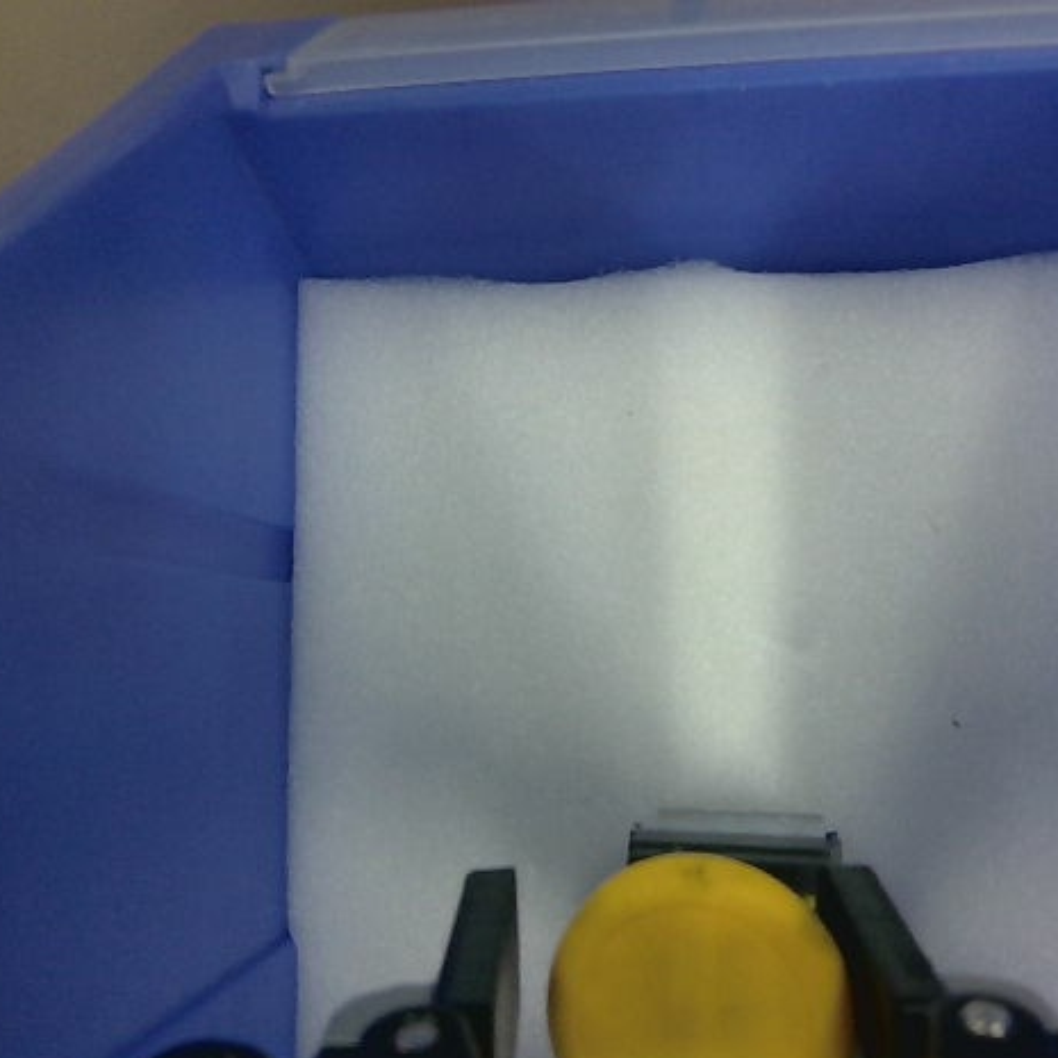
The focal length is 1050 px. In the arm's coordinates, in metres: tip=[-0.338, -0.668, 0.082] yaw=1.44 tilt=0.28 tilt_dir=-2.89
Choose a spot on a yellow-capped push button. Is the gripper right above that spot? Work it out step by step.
Yellow-capped push button: pixel (699, 979)
Where the gripper would land: (669, 934)
Offset right in the picture ≈ 0.005 m
Offset up in the picture ≈ -0.004 m
Picture right, in the arm's axes = (cos(yaw), sin(yaw)) = (cos(1.44), sin(1.44)) = (0.130, 0.991)
Picture up, in the arm's axes = (-sin(yaw), cos(yaw)) = (-0.991, 0.130)
Move = offset right × picture right + offset up × picture up = 0.005 × (0.130, 0.991) + (-0.004) × (-0.991, 0.130) = (0.005, 0.004) m
New position = tip + move = (-0.338, -0.668) + (0.005, 0.004) = (-0.333, -0.664) m
Length of the move = √(0.005² + 0.004²) = 0.006 m
Lined up (within 0.02 m)? 0.006 < 0.02, so yes
